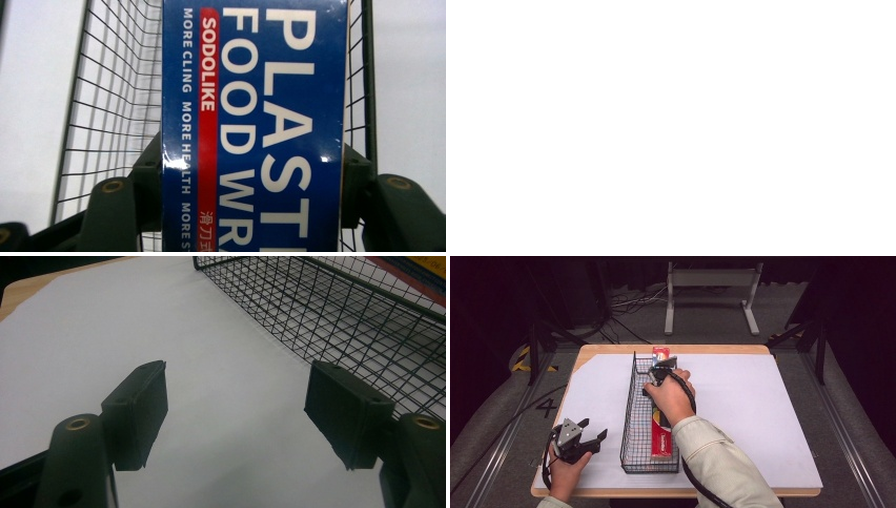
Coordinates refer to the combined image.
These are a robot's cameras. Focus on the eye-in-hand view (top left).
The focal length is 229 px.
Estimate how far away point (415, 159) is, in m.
0.163
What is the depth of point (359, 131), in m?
0.169
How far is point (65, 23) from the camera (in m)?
0.213
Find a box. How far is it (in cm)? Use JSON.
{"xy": [253, 126], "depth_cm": 5.7}
